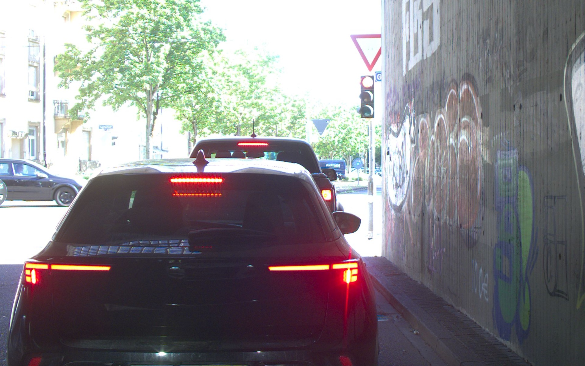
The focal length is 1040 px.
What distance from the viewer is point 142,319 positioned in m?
4.69

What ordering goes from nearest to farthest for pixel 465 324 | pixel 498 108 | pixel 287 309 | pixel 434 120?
1. pixel 287 309
2. pixel 498 108
3. pixel 465 324
4. pixel 434 120

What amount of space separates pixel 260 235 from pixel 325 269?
0.40 metres

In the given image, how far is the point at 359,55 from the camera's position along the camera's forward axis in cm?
1988

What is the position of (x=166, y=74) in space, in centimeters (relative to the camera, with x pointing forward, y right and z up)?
(5362, -638, 535)

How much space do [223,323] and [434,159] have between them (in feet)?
25.2

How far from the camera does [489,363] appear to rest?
24.9 ft

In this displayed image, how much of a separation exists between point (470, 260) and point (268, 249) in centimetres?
537

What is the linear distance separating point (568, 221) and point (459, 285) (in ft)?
13.0

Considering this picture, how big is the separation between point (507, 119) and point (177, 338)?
4452 millimetres

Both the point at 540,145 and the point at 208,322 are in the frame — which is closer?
the point at 208,322

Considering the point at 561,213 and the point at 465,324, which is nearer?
the point at 561,213

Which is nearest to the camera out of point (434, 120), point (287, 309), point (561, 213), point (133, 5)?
point (287, 309)

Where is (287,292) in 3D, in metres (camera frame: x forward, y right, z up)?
(4.58, -0.01, -0.49)

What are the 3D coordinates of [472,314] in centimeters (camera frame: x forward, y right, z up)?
(975, 170, -126)

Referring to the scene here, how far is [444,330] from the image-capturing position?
9.12 metres

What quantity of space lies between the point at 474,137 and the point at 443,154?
181 cm

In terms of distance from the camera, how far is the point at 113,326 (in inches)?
181

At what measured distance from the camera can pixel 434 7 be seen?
11.9 metres

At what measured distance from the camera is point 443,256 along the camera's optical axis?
11.4 meters

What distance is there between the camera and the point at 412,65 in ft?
44.8

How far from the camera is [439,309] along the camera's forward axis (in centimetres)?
1046
